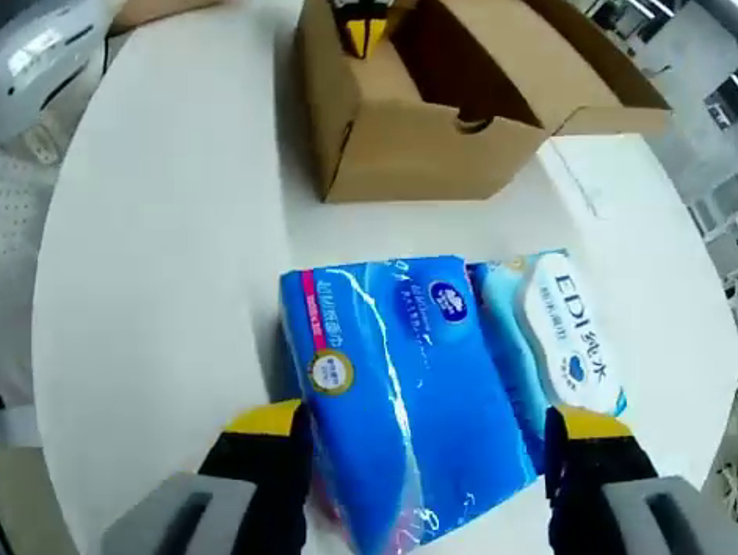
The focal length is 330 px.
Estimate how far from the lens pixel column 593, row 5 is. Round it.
2.48 m from the camera.
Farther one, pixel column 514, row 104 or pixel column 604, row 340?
Pixel column 514, row 104, I'd say.
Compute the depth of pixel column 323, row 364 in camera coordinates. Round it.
0.13 m.
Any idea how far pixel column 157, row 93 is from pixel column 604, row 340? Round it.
Approximately 0.42 m.
